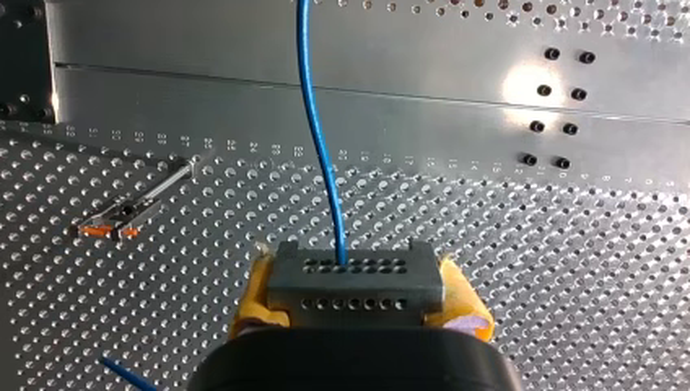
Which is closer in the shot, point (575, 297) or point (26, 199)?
point (26, 199)

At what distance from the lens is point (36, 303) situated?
482 millimetres

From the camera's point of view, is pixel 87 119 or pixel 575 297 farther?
pixel 575 297

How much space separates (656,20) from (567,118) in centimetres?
10.2

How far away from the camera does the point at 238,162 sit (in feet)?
1.446

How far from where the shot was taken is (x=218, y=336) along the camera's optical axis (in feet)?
1.637

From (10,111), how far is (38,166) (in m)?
0.052

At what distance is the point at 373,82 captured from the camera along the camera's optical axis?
1.375ft

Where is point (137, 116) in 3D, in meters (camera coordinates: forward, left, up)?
(0.427, 0.182, 0.081)

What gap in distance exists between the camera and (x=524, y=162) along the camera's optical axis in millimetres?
440

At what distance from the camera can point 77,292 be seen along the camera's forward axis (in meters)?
0.479

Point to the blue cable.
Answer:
[313, 106]

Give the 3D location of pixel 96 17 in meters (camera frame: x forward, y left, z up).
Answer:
(0.402, 0.204, 0.157)

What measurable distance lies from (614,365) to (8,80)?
63.1cm

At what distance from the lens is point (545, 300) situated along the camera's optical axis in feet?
1.591

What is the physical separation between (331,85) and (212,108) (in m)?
0.105

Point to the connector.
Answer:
[357,272]

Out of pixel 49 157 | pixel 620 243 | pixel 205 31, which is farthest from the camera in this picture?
pixel 620 243

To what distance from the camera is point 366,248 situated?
467mm
